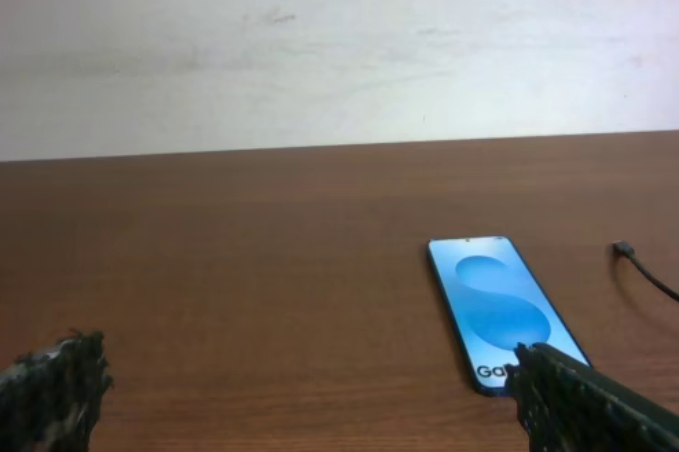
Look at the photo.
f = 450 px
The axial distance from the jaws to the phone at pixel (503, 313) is 185 mm.
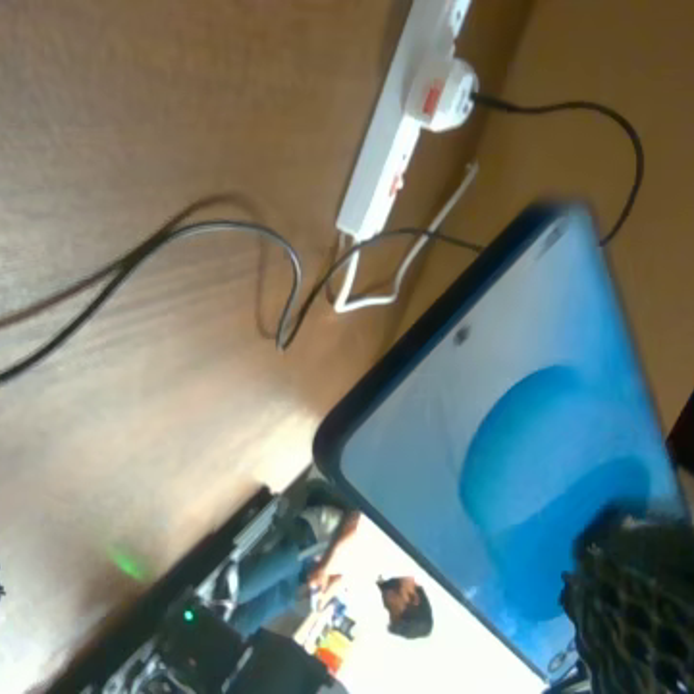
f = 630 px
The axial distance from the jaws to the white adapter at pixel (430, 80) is 409 mm.
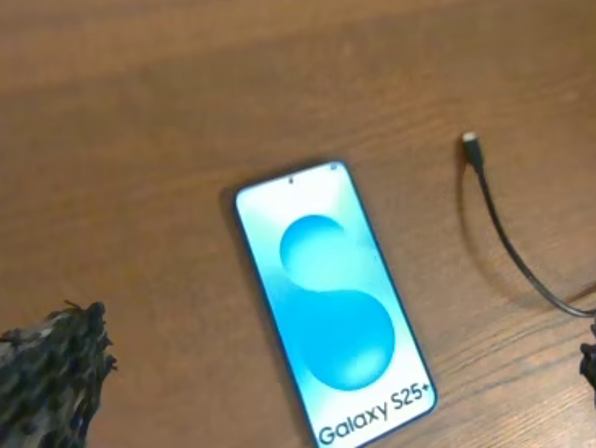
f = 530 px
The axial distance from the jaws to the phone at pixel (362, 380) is 141 mm.
